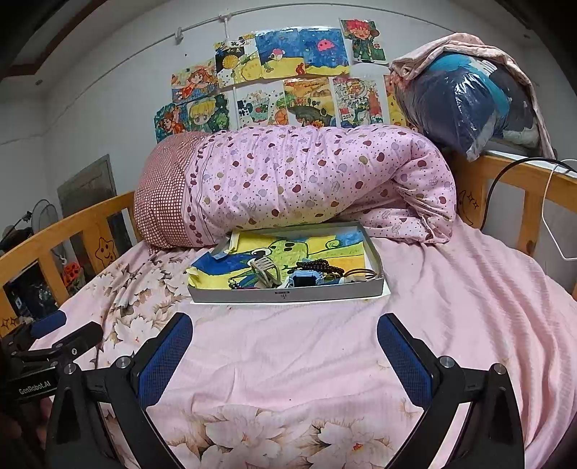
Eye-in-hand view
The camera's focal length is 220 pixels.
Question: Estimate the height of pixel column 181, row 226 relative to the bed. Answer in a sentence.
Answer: It's 0.103m up.

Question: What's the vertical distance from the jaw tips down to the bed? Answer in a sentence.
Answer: The drop is 0.129m.

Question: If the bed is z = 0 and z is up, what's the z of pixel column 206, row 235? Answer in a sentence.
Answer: It's 0.067m up.

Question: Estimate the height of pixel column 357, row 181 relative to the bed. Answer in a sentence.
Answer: Its height is 0.154m.

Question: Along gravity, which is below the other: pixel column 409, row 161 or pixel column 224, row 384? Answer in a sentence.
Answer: Pixel column 224, row 384 is lower.

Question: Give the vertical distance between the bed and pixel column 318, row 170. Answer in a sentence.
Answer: It's 0.184m up.

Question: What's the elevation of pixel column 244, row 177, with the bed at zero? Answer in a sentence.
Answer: It's 0.191m up.

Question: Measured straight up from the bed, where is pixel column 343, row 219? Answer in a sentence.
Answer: Its height is 0.052m.

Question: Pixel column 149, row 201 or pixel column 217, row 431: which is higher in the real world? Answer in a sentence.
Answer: Pixel column 149, row 201 is higher.

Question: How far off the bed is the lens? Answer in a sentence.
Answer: It's 0.213m up.

